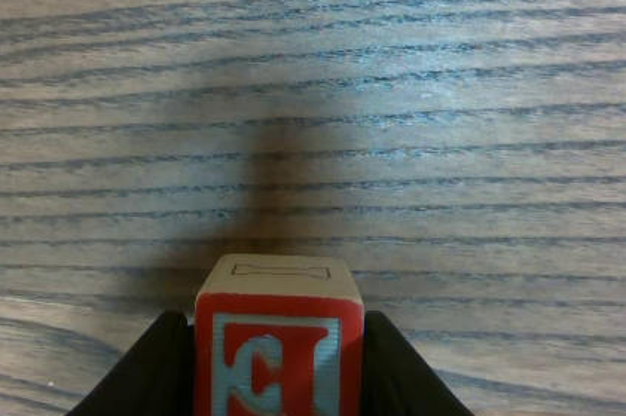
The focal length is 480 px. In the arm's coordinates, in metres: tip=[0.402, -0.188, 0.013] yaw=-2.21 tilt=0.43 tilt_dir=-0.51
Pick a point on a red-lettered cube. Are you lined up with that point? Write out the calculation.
Red-lettered cube: pixel (278, 345)
Spot straight below the gripper: (256, 339)
Gap right in the picture ≈ 0.004 m
Gap up in the picture ≈ 0.006 m
Picture right, in the arm's axes = (cos(yaw), sin(yaw)) = (cos(-2.21), sin(-2.21)) = (-0.597, -0.803)
Picture up, in the arm's axes = (-sin(yaw), cos(yaw)) = (0.803, -0.597)
Move = gap right · picture right + gap up · picture up = 0.004 · (-0.597, -0.803) + 0.006 · (0.803, -0.597) = (0.002, -0.007) m
Target = tip + move = (0.402, -0.188) + (0.002, -0.007) = (0.404, -0.195) m
Distance to move = √(0.002² + (-0.007)²) = 0.007 m
Lined up (within 0.02 m)? 0.007 < 0.02, so yes
